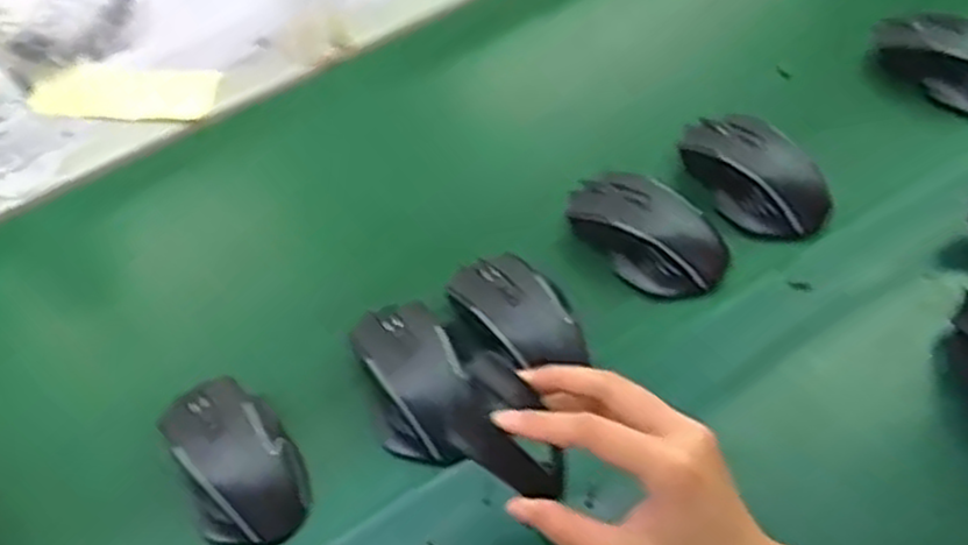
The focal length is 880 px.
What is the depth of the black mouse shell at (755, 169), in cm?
65.1
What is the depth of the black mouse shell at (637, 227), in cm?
62.7
